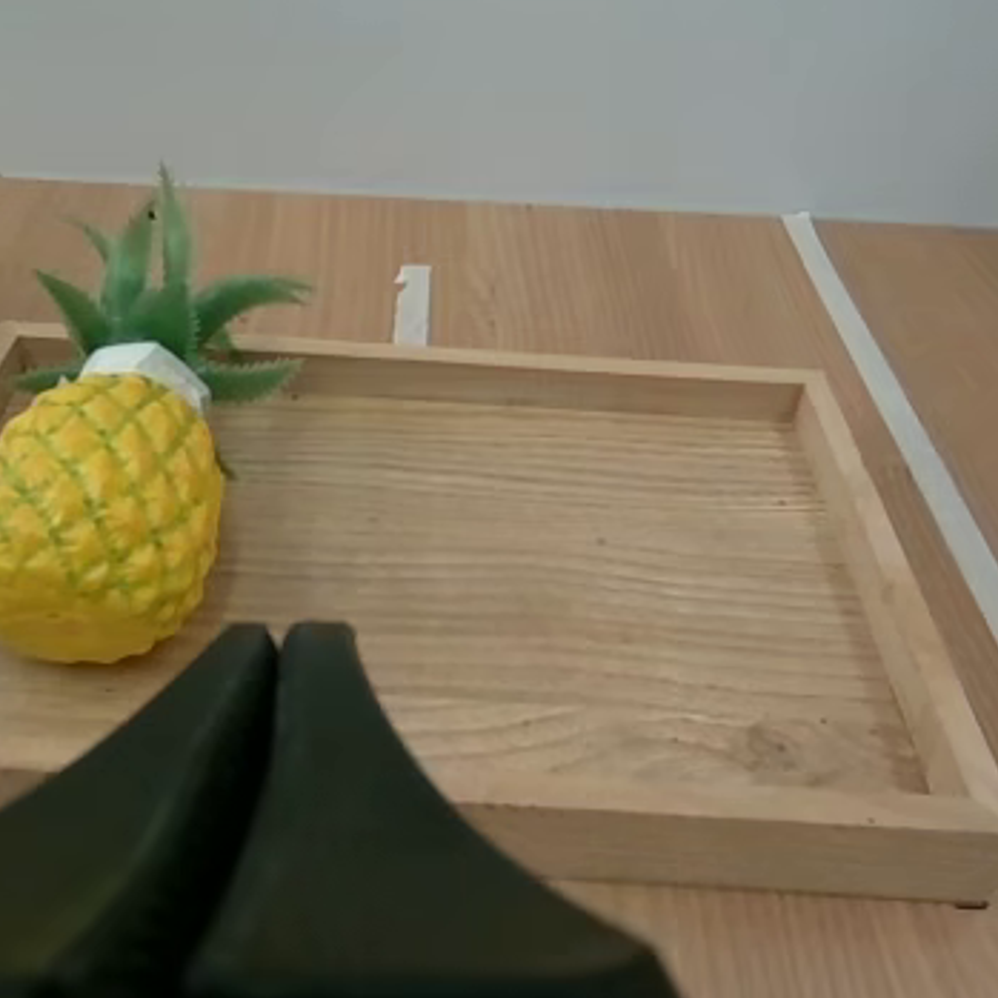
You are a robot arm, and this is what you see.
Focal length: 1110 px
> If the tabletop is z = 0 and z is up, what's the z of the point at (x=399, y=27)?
Roughly 7.3 centimetres
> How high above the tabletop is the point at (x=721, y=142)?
Roughly 3.2 centimetres
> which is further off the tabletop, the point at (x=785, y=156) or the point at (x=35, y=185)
The point at (x=785, y=156)
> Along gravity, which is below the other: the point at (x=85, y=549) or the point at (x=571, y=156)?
The point at (x=571, y=156)
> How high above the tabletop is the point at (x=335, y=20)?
Roughly 7.5 centimetres
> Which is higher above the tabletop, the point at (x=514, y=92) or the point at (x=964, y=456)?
The point at (x=514, y=92)
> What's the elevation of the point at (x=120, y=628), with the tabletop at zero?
Roughly 2.9 centimetres
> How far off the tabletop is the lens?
Roughly 22.0 centimetres
